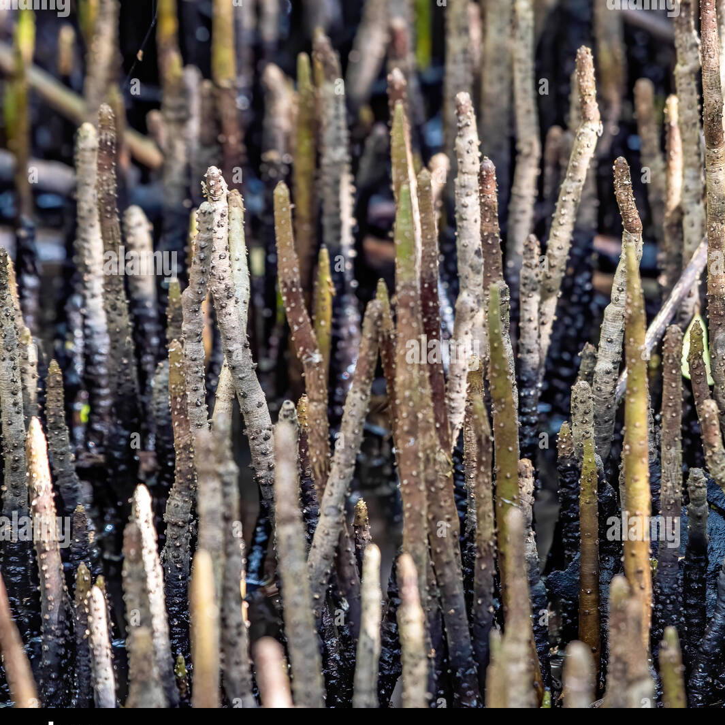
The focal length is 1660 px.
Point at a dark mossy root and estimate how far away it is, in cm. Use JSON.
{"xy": [671, 491], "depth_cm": 60.7}
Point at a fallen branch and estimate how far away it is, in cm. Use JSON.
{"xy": [700, 253], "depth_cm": 72.8}
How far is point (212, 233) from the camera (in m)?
0.604
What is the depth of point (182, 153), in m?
0.902
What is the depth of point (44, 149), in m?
1.069
